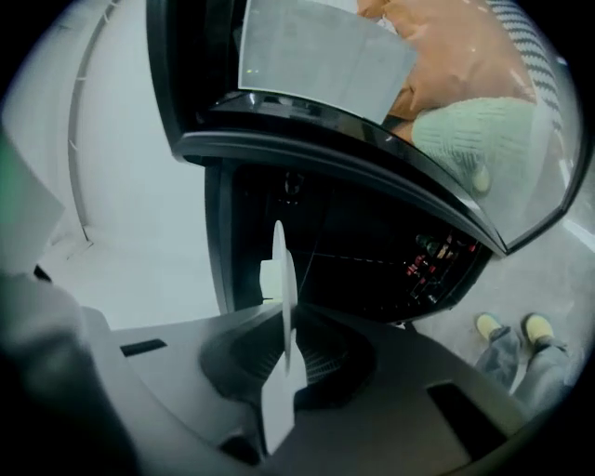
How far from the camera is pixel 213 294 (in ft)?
2.225

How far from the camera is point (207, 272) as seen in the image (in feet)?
2.606

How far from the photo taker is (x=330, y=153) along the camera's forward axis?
0.079 meters

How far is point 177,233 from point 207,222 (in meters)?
0.802

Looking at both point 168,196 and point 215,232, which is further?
point 168,196

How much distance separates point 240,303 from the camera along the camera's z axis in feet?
0.873

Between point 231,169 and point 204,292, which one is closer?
point 231,169

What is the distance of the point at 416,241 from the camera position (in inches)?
18.69

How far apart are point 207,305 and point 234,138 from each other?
80.7 centimetres

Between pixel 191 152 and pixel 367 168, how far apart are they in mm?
121

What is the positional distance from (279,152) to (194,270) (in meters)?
0.997

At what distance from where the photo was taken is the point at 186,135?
2.51 inches

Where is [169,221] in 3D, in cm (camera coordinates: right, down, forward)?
(-74.2, -8.3, 64.8)

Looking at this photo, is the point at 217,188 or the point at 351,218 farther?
the point at 351,218

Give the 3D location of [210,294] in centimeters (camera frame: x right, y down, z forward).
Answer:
(-48.1, 32.3, 67.3)

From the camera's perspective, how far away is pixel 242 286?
0.858 ft

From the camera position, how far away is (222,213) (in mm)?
153
